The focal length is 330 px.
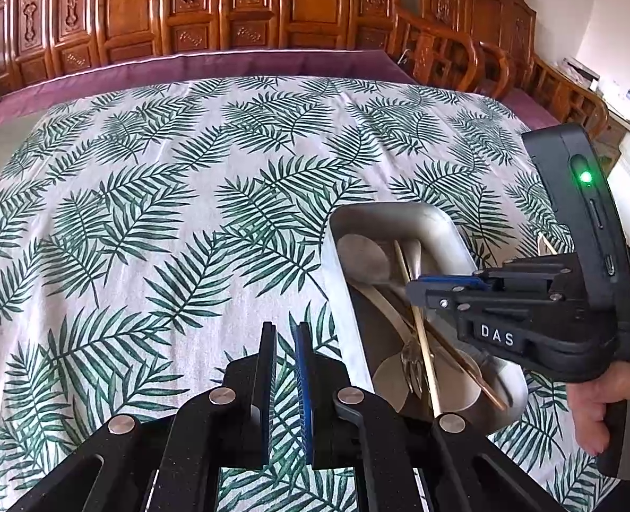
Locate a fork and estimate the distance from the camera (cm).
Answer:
(412, 363), 23.6 cm

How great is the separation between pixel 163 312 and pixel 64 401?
0.394ft

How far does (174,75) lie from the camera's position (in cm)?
81.4

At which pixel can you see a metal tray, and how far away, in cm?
[435, 230], 30.6 cm

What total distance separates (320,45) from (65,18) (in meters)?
1.045

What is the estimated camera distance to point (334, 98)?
536mm

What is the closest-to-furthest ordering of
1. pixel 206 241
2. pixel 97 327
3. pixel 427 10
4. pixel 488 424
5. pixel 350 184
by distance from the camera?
pixel 488 424 → pixel 97 327 → pixel 206 241 → pixel 350 184 → pixel 427 10

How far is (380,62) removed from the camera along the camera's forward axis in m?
1.024

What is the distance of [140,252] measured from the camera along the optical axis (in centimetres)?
28.5

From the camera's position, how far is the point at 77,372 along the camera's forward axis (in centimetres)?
20.2

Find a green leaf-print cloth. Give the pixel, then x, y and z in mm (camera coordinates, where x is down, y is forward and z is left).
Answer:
[137, 218], at (-40, 310, 188)

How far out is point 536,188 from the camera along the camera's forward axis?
0.466m

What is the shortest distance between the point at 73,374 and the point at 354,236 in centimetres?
27.6

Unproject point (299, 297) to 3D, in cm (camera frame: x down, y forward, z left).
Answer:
(3.6, 28.0, 1.3)

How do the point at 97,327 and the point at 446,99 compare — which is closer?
the point at 97,327

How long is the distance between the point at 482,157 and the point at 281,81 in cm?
39.2

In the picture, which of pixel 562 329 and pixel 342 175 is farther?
pixel 342 175

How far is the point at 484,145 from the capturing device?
1.701 feet

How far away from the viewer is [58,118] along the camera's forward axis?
1.418 feet

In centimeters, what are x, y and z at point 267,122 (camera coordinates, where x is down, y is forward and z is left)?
(-19.8, 45.3, 6.8)
